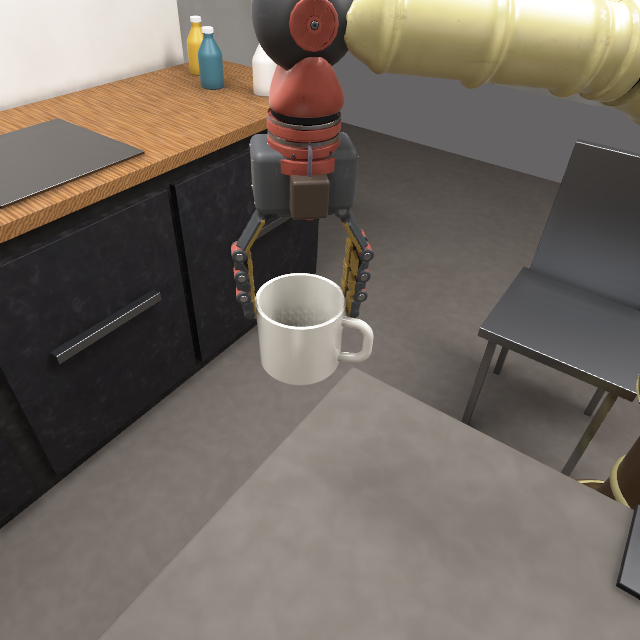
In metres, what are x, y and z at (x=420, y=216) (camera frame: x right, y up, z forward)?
(0.604, 0.622, 3.096)

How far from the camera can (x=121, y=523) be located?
1.561 m

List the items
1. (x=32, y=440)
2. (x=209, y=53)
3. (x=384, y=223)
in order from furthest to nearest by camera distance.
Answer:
(x=384, y=223) → (x=209, y=53) → (x=32, y=440)

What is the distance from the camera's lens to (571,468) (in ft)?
5.547

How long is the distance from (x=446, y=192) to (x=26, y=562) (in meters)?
2.939

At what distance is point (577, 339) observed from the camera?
5.087 feet

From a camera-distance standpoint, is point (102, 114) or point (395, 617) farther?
point (102, 114)

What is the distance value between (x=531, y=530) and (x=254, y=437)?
117.7cm

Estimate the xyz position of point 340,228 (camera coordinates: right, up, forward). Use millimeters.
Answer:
(118, 524, 2952)

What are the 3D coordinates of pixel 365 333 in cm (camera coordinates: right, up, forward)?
(4.9, -1.5, 55.9)

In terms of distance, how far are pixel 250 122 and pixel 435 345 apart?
1180mm

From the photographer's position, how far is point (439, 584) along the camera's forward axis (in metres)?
0.721

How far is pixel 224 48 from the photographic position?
10.233ft

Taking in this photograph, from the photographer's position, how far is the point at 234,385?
200.5 cm

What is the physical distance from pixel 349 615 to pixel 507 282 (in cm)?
220.3

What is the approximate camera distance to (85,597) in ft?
4.587

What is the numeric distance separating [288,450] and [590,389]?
163.9 centimetres

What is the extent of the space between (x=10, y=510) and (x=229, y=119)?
1.371 metres

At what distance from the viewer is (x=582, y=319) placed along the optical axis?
1.625m

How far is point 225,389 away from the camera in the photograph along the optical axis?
1987 millimetres

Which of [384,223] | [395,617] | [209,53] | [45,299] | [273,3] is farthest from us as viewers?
[384,223]

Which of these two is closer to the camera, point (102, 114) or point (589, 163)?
point (589, 163)

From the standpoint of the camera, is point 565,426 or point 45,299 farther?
point 565,426
